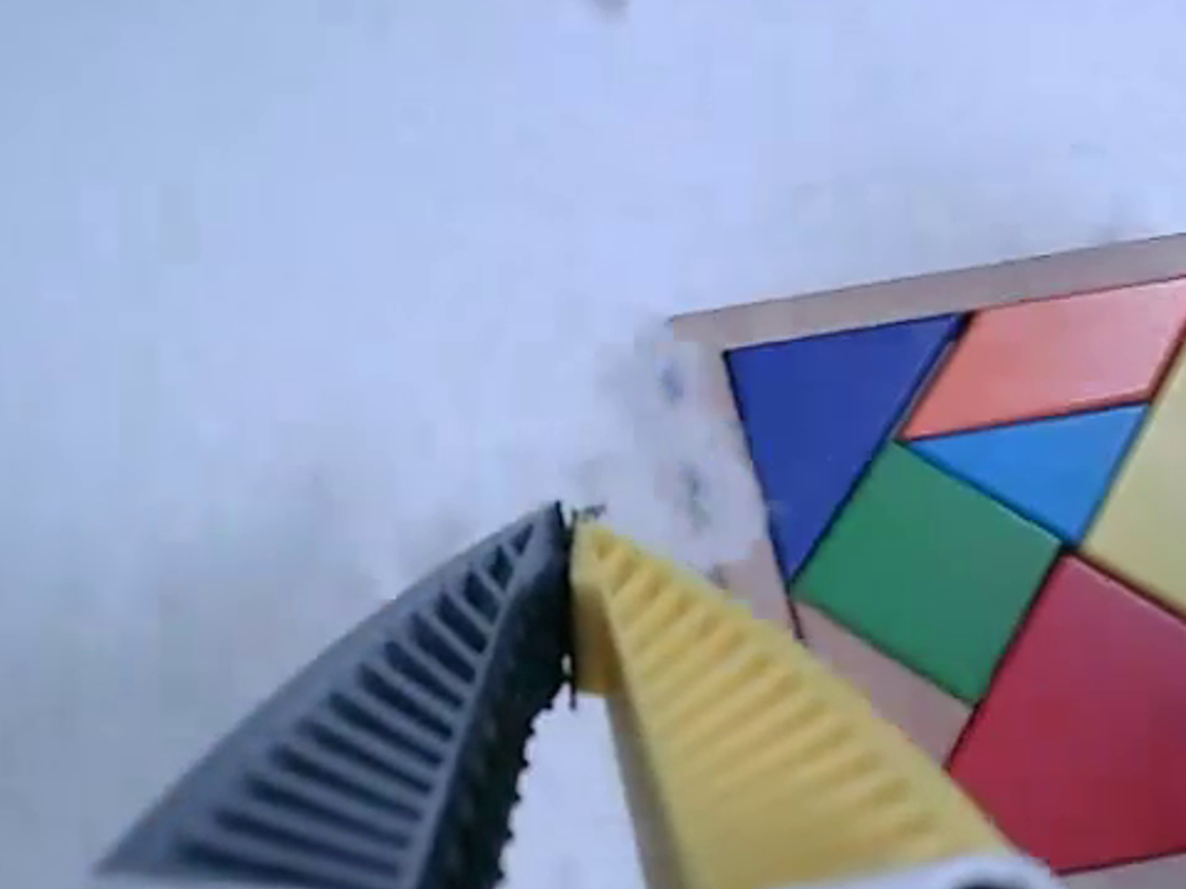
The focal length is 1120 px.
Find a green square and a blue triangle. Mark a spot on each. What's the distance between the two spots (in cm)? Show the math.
Green square: pixel (927, 565), depth ≈ 19.5 cm
Blue triangle: pixel (823, 402), depth ≈ 20.8 cm
Difference in the image plane ≈ 3.1 cm
Depth difference = 20.8 - 19.5 = 1.3 cm
Total distance = sqrt(difference in the image plane^2 + depth difference^2) = sqrt(3.1^2 + 1.3^2) = 3.4 cm
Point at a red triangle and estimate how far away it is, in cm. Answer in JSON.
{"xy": [1125, 739], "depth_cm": 18.3}
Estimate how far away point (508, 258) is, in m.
0.223
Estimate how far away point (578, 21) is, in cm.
24.7
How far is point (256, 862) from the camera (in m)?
0.083
